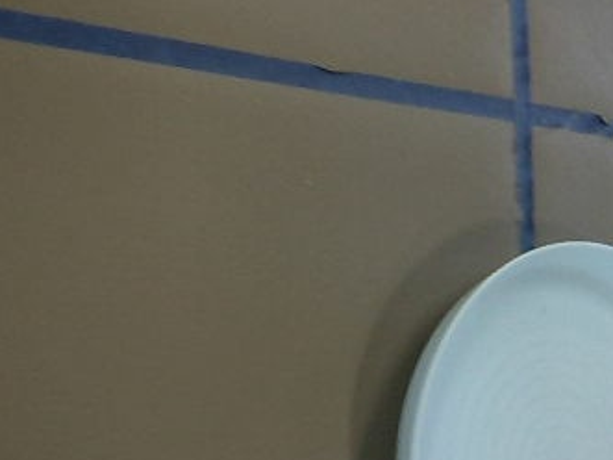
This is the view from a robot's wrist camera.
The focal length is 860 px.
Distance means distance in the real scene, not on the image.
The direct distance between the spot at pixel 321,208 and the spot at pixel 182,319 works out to 7.0 cm.
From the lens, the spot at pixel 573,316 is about 38.4 cm away.
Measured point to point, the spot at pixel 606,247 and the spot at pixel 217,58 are 18.5 cm apart.
